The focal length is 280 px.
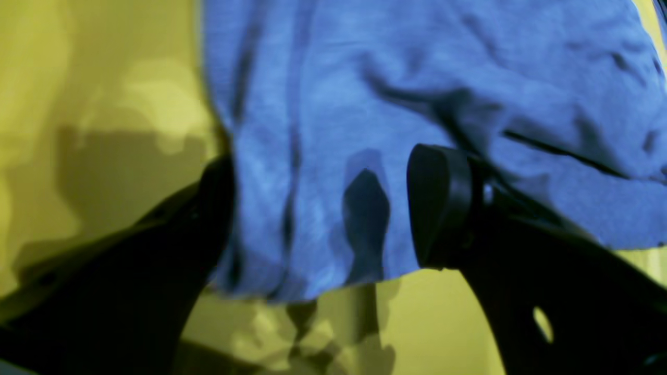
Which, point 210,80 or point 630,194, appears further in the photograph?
point 630,194

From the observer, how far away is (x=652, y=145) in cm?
23.5

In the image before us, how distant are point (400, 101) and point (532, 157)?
8.5cm

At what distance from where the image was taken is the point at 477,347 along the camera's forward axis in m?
0.159

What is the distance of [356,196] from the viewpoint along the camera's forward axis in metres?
0.130

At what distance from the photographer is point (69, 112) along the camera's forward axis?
9.0 centimetres

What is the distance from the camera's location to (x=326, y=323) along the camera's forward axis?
4.74 inches

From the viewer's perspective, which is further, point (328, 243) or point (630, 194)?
point (630, 194)

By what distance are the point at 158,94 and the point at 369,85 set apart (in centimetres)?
9.0

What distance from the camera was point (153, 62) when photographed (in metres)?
0.102

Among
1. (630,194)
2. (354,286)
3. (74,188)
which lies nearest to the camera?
(74,188)

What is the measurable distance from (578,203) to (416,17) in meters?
0.159

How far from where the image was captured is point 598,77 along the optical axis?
0.223m

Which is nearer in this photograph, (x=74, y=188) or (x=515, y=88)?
(x=74, y=188)

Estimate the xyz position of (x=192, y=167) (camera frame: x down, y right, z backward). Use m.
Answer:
(-0.008, -0.054, -0.104)

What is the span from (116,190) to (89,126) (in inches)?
0.89

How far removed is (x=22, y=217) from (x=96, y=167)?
2.4 cm

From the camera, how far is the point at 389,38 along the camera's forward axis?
0.142m

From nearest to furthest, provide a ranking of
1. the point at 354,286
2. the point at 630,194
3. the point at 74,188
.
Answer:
the point at 74,188 < the point at 354,286 < the point at 630,194

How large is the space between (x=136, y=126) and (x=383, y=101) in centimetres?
10.6

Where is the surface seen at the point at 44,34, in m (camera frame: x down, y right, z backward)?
(-0.050, -0.094, -0.088)

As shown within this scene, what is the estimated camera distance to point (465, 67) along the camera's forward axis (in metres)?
0.149

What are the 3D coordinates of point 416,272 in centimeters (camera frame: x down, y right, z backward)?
(4.2, 3.9, -14.4)
